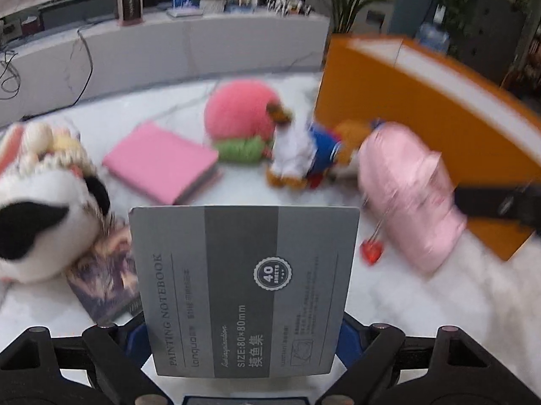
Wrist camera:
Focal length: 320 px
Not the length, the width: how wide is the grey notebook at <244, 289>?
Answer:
About 7.5 cm.
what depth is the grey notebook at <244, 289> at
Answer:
About 10.9 cm.
